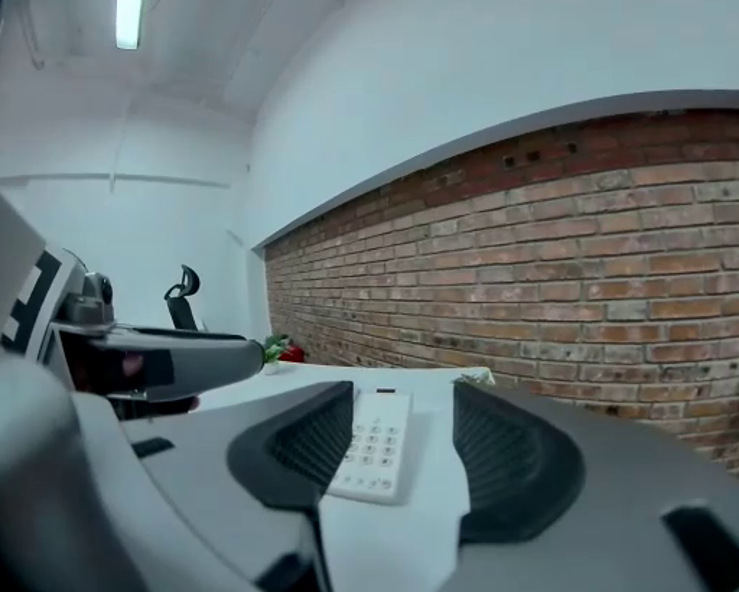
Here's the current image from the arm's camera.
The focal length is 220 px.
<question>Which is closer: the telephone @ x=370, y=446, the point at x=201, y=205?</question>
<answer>telephone @ x=370, y=446</answer>
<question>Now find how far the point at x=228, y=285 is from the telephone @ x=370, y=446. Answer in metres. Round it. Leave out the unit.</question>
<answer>2.3</answer>
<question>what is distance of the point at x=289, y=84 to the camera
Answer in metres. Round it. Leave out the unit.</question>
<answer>1.4</answer>
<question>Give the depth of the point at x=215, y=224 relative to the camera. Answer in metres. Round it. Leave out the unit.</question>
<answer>2.0</answer>
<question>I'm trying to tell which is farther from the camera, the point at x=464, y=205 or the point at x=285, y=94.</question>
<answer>point at x=285, y=94</answer>
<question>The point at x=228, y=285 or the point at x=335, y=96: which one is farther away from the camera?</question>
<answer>point at x=228, y=285</answer>
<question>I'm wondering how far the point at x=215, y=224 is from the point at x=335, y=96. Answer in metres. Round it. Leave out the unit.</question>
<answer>1.8</answer>
